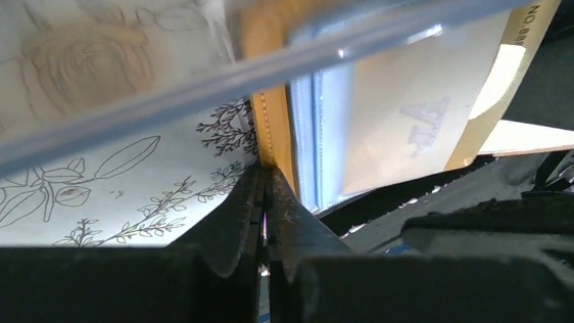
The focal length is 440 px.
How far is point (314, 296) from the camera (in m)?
0.032
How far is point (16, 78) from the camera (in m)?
0.089
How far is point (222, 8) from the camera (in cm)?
9.8
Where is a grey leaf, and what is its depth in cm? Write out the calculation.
Location: (128, 157)
Endpoints: (95, 174), (159, 142)
Size in the image = sqrt((159 - 95)^2 + (174 - 142)^2) = 72 px
True size ≈ 1.9 cm
Distance from the camera = focal length * true size / size in the image = 440 * 1.9 / 72 = 11.6 cm
